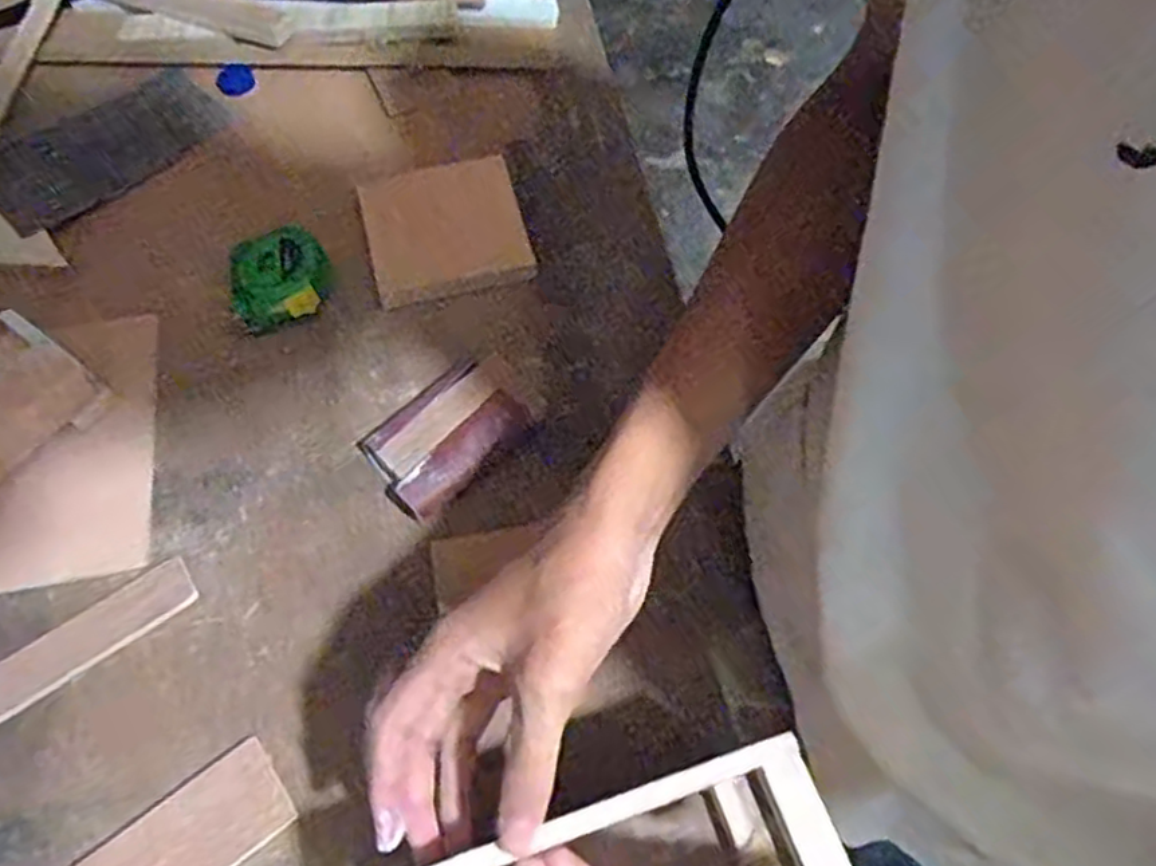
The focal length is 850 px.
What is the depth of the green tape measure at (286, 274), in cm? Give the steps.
Opposite edges: (280, 227), (280, 327)
Real span ≈ 7.2 cm
Span in pixels = 327 - 227 = 100 px
Depth = focal length * real span / span in pixels = 850 * 7.2 / 100 = 61.2 cm
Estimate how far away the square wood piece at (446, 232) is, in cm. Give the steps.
Opposite edges: (368, 255), (522, 216)
Real span ≈ 11.9 cm
Span in pixels = sqrt((522 - 368)^2 + (255 - 216)^2) = 159 px
Depth = focal length * real span / span in pixels = 850 * 11.9 / 159 = 63.6 cm
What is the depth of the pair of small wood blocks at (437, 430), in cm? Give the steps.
Opposite edges: (385, 489), (519, 381)
Real span ≈ 11.2 cm
Span in pixels = sqrt((519 - 385)^2 + (489 - 381)^2) = 172 px
Depth = focal length * real span / span in pixels = 850 * 11.2 / 172 = 55.3 cm
